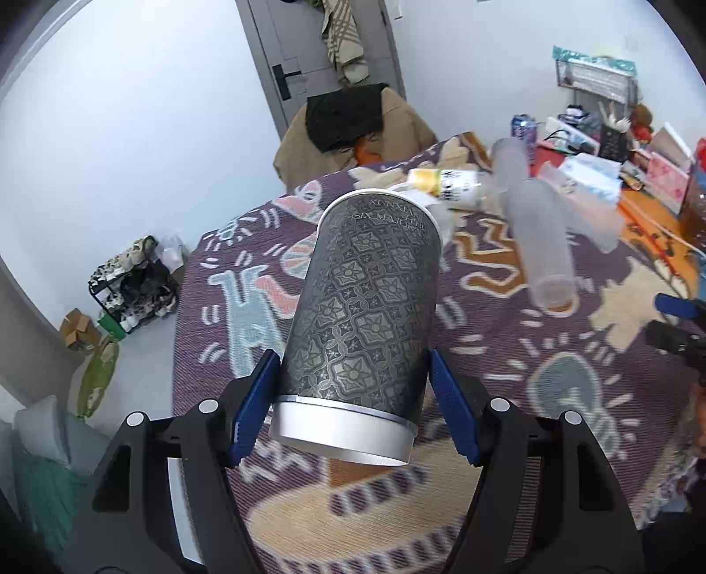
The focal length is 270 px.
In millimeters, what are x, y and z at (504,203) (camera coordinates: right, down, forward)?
(206, -108, 317)

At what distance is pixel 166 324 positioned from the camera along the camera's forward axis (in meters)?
1.510

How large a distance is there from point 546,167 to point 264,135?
1538mm

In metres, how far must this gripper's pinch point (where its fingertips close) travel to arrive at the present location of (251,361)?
0.196

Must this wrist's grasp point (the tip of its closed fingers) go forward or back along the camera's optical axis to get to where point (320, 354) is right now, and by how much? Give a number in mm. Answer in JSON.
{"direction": "back", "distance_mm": 36}

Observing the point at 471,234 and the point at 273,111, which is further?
the point at 273,111

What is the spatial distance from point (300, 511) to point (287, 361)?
0.541 feet

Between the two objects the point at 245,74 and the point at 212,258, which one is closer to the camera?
the point at 212,258

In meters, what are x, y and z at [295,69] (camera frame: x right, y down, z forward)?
(-0.332, -1.240, 1.191)

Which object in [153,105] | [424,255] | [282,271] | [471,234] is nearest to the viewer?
[424,255]

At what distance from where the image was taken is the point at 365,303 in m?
0.102

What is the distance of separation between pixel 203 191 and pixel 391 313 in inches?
68.57

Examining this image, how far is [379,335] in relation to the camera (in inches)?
3.85

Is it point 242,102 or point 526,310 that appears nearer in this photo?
point 526,310

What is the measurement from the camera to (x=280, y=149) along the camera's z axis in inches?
36.51

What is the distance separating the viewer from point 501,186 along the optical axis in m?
0.340

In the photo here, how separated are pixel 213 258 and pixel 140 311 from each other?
5.539ft

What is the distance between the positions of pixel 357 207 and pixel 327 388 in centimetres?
8.0

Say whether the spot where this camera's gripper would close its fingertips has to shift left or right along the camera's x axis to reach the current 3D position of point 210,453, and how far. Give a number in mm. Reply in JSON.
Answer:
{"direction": "left", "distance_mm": 37}

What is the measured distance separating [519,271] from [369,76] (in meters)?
1.681

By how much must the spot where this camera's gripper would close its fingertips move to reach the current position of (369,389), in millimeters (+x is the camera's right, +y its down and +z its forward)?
(6, 2, -42)

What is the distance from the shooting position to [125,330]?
1.482m

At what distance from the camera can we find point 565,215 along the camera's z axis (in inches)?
11.85

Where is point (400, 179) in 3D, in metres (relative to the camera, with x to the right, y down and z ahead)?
(0.091, -0.195, 0.486)

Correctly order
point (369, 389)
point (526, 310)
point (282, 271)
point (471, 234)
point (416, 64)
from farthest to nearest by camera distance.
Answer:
1. point (416, 64)
2. point (282, 271)
3. point (471, 234)
4. point (526, 310)
5. point (369, 389)

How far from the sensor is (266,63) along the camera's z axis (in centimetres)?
110.7

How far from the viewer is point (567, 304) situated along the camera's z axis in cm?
23.6
